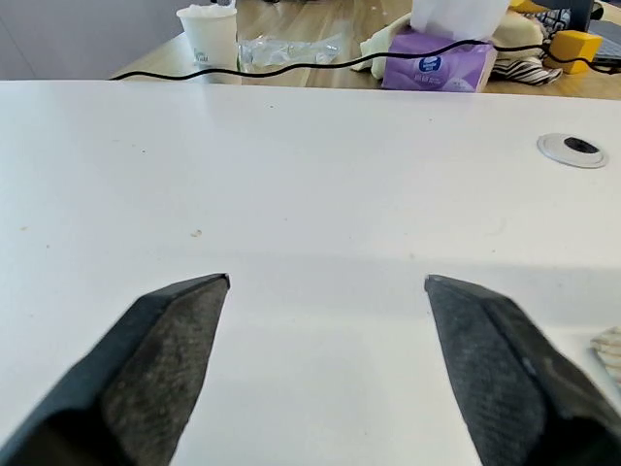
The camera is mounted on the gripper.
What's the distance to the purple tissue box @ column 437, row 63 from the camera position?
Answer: About 36.8 centimetres.
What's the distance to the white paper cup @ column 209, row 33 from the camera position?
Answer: About 39.3 centimetres.
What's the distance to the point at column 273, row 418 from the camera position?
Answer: About 13.5 centimetres.
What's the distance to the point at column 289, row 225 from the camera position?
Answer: About 22.2 centimetres.
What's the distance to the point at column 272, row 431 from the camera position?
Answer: About 13.1 centimetres.
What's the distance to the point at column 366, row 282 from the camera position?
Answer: About 18.7 centimetres.
